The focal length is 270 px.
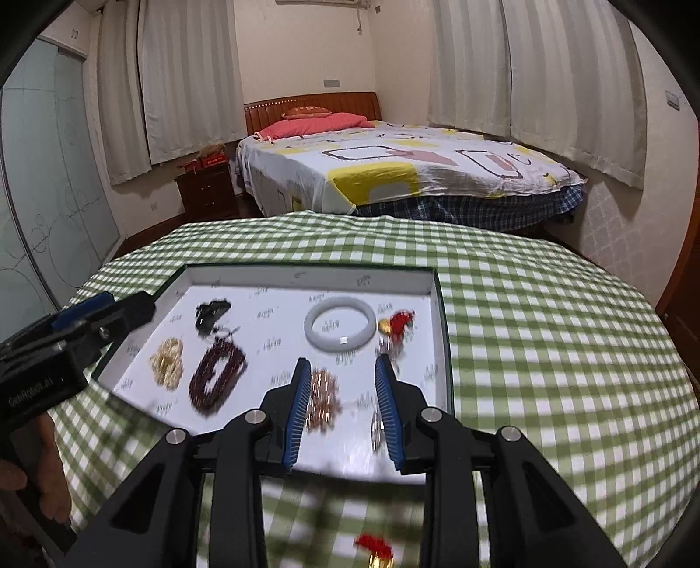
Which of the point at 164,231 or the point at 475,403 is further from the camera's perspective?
the point at 164,231

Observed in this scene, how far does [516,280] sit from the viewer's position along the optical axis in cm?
29.4

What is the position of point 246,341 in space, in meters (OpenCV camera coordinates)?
(-0.094, 0.041, 0.255)

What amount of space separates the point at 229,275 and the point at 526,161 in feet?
4.133

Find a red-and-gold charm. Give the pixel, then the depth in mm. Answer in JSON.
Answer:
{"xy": [396, 323], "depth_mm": 242}

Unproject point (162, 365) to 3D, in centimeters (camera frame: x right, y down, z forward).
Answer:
(-17.8, 6.6, 21.8)

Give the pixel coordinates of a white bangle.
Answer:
(341, 328)

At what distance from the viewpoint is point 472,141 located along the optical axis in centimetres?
112.7

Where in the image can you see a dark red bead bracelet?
(217, 373)

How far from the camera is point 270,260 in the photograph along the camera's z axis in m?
0.382

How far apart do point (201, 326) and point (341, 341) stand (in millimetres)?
154

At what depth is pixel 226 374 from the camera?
0.696ft

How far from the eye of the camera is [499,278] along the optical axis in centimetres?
30.0

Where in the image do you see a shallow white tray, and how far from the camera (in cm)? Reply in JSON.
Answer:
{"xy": [306, 275], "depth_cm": 30.4}

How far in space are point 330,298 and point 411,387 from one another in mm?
201

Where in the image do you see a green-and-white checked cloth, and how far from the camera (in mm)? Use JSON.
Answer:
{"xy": [547, 327], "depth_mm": 228}

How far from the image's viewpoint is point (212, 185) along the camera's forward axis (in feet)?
6.022

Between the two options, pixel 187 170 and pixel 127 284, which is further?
pixel 187 170

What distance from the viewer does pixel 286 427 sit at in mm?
75

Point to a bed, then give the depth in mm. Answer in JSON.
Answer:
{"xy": [393, 170], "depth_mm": 542}

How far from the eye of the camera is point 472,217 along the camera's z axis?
0.706m

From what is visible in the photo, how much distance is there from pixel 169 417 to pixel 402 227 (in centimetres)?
45.6
